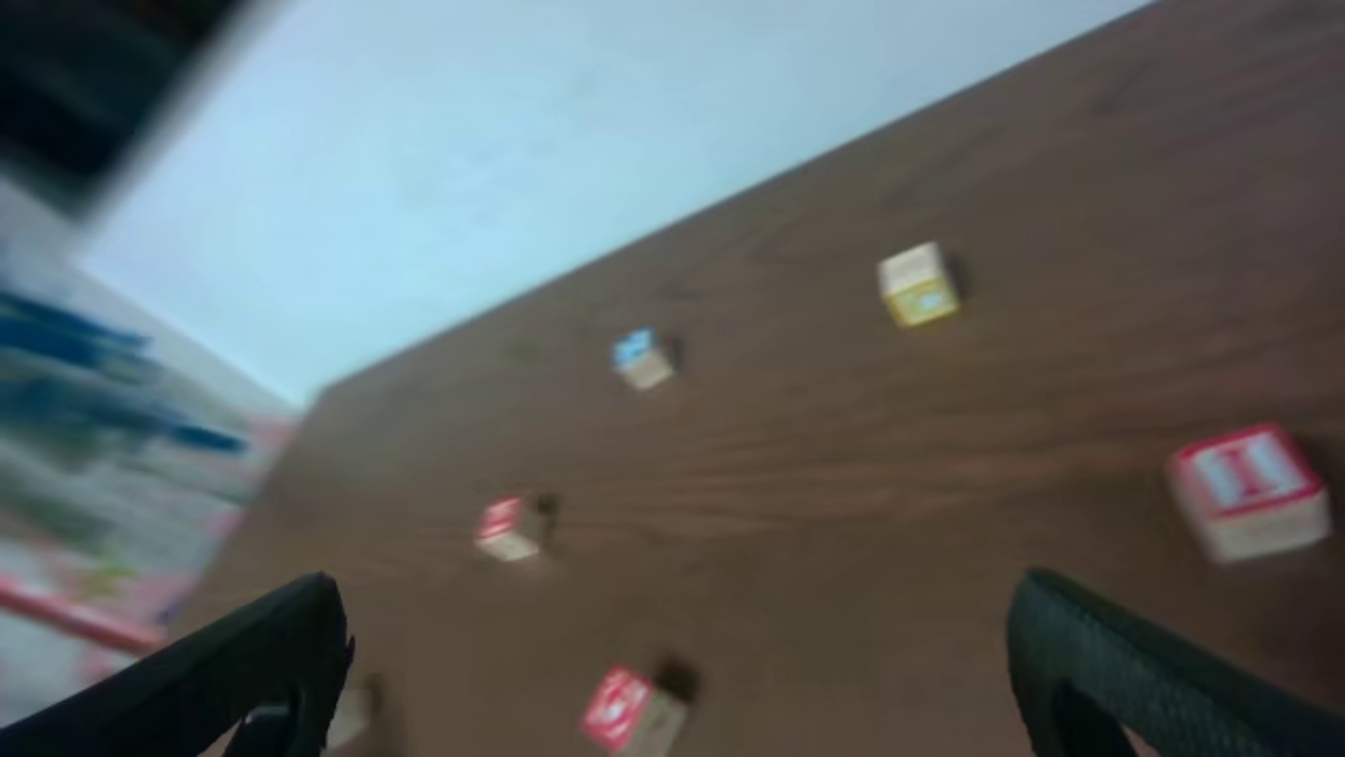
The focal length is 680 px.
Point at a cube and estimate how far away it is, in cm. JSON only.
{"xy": [1249, 490], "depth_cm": 22.0}
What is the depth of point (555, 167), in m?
0.654
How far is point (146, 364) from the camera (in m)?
1.080
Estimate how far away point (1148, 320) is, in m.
0.309
